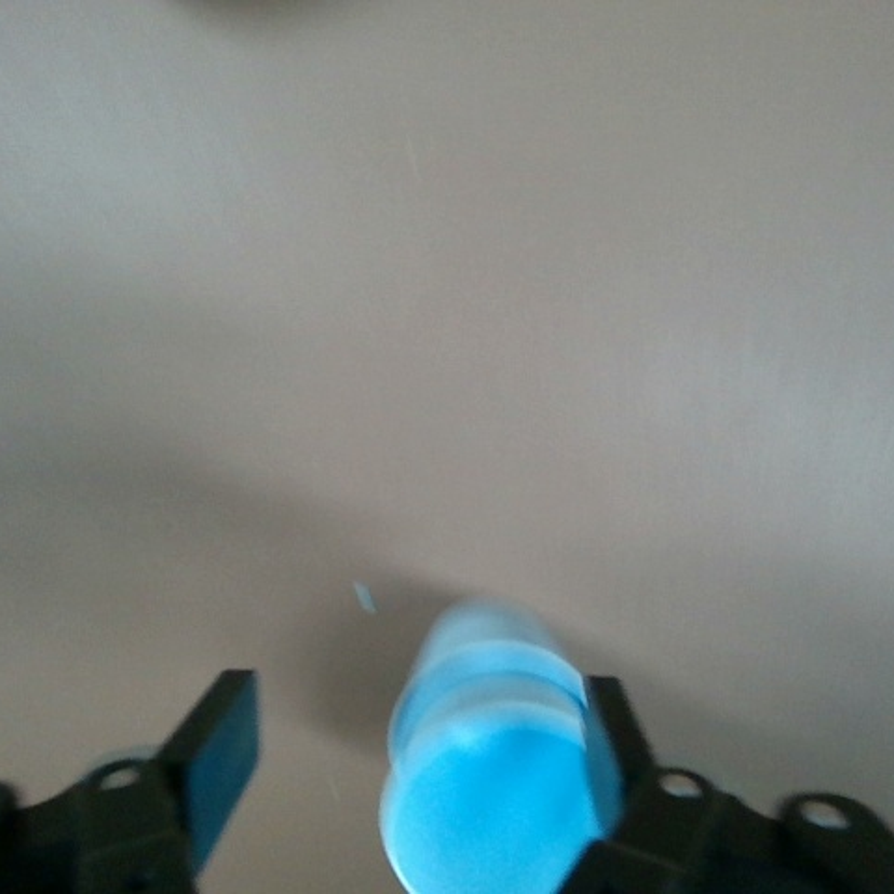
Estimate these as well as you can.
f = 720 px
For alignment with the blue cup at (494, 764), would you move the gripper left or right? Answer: Right for the blue cup at (494, 764).
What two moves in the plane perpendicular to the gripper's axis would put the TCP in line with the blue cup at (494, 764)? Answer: It's 0.7 in right and 1.0 in down.
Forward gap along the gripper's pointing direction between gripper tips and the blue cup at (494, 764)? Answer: 1.2 in more.
